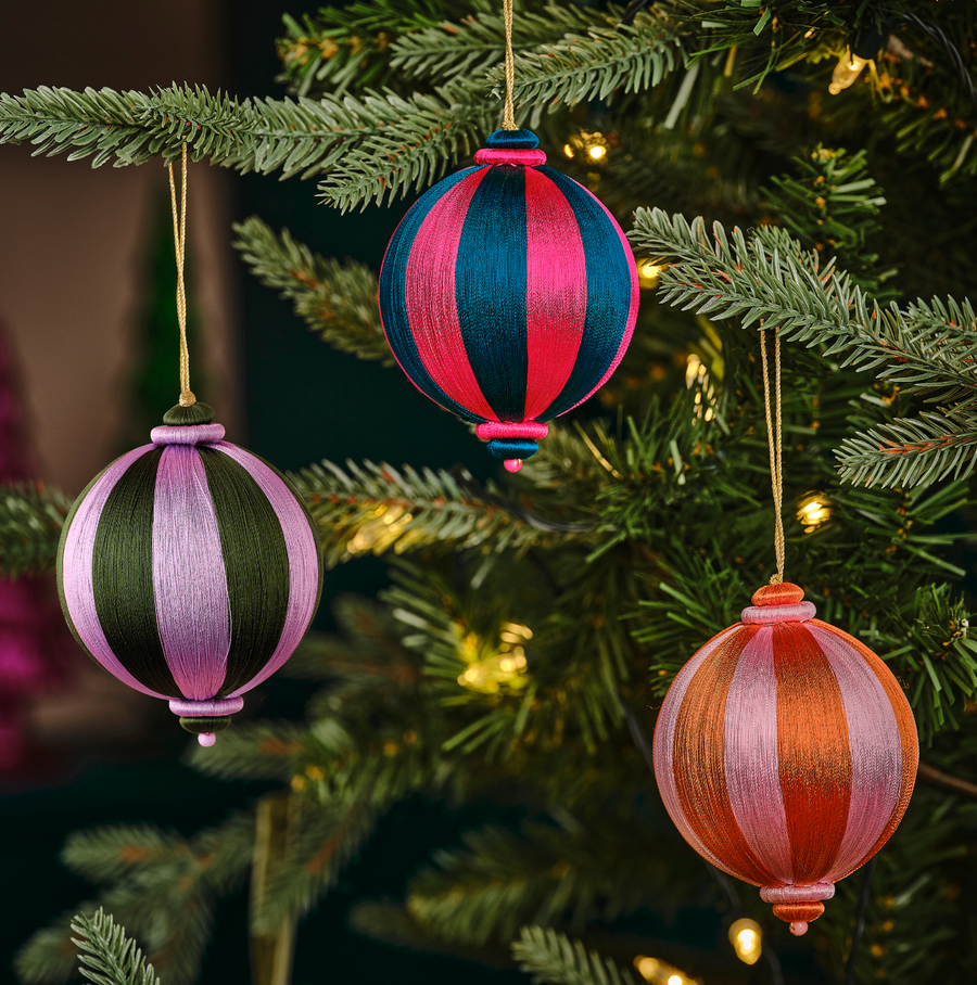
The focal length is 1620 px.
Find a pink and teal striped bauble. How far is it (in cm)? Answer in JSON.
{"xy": [507, 293], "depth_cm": 47.5}
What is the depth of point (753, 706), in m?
0.463
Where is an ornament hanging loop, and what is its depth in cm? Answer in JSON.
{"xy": [180, 284], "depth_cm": 50.0}
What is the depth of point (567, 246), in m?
0.477
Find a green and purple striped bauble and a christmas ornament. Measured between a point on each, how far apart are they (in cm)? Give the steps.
Green and purple striped bauble: pixel (191, 570), depth ≈ 49.0 cm
Christmas ornament: pixel (785, 743), depth ≈ 46.1 cm
Difference in the image plane ≈ 18.1 cm
Depth difference = 49.0 − 46.1 = 2.9 cm
Distance = √(difference in the image plane² + depth difference²) = √(18.1² + 2.9²) = 18.3 cm
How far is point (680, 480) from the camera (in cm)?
56.1
